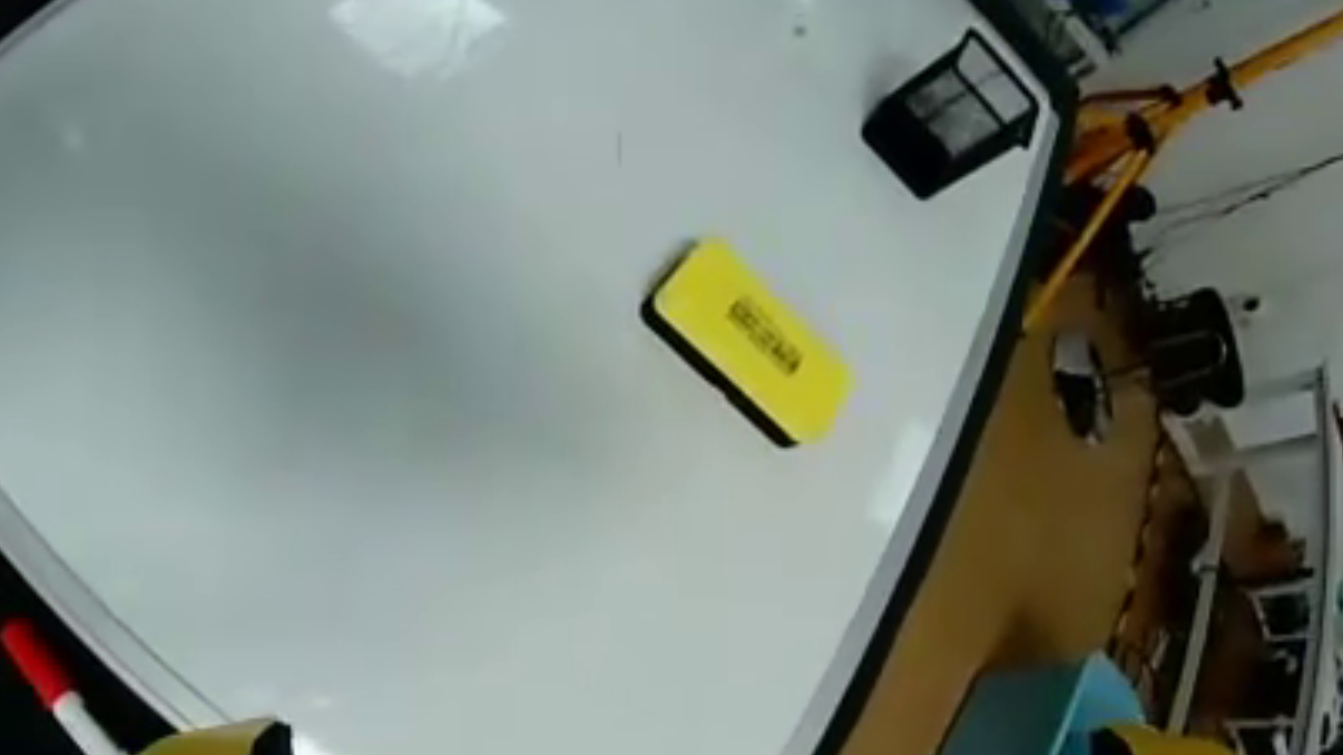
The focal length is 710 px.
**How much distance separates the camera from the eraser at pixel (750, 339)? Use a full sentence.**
From the viewpoint of this photo, the eraser at pixel (750, 339) is 34.3 centimeters away.

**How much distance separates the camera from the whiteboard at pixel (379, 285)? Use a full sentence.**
From the viewpoint of this photo, the whiteboard at pixel (379, 285) is 28.3 centimeters away.

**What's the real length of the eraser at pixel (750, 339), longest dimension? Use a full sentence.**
The longest side of the eraser at pixel (750, 339) is approximately 11.5 centimeters.

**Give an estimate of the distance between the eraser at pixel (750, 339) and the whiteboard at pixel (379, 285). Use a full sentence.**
From the eraser at pixel (750, 339) to the whiteboard at pixel (379, 285) it is 17.7 centimeters.

